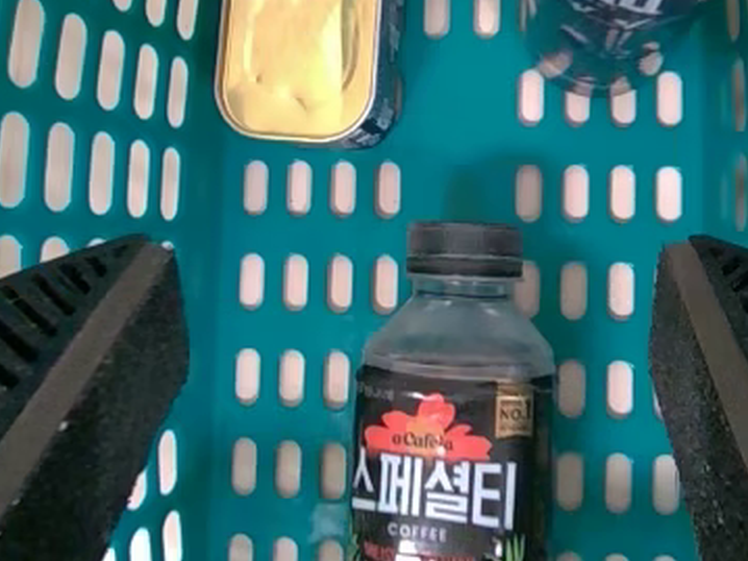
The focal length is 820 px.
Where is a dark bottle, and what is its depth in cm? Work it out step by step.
Position in the image: (453, 464)
Edges: (355, 458), (549, 466)
Size in the image = √((549 − 355)² + (466 − 458)²) = 194 px
Actual size ≈ 6.0 cm
Depth = focal length × actual size / size in the image = 820 × 6.0 / 194 = 25.4 cm
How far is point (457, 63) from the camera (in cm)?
32.4
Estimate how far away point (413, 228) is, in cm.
27.3
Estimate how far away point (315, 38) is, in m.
0.277
